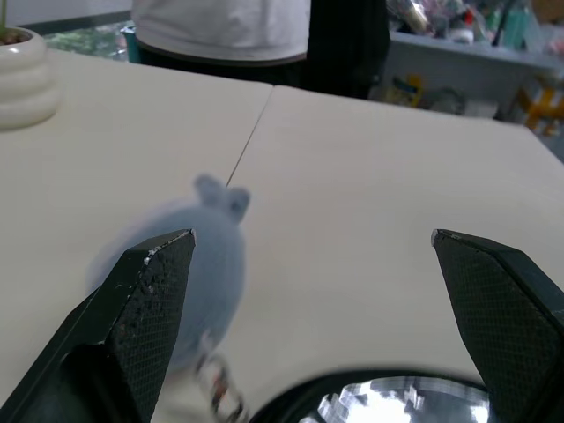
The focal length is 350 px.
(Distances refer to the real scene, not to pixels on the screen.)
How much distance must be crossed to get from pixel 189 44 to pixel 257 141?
447 millimetres

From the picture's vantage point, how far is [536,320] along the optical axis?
0.06m

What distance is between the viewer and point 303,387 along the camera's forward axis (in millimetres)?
174

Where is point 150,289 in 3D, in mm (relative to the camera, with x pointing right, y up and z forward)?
(-27, -15, 71)

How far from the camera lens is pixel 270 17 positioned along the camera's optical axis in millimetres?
706

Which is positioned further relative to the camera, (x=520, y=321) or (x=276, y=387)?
(x=276, y=387)

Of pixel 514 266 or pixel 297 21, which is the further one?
pixel 297 21

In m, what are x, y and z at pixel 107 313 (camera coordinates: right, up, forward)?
(-0.030, -0.017, 0.061)

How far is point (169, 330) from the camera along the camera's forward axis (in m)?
0.08

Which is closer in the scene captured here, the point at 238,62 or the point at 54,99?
the point at 54,99

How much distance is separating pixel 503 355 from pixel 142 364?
72mm

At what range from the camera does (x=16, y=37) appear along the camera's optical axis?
36.6 centimetres

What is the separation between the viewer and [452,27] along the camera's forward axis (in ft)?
4.22

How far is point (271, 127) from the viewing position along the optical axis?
1.439 ft

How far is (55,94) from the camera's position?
1.306ft

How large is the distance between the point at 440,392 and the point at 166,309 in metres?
0.16

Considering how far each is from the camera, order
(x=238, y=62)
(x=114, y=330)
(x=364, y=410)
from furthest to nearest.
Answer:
(x=238, y=62) > (x=364, y=410) > (x=114, y=330)

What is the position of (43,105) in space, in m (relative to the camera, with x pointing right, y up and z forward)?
(-0.262, 0.120, 0.380)

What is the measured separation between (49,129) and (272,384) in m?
0.36

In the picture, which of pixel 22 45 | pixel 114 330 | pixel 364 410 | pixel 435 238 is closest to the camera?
pixel 114 330

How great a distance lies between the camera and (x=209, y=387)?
17.2cm

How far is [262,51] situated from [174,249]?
29.08 inches

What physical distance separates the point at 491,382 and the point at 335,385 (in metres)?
0.11
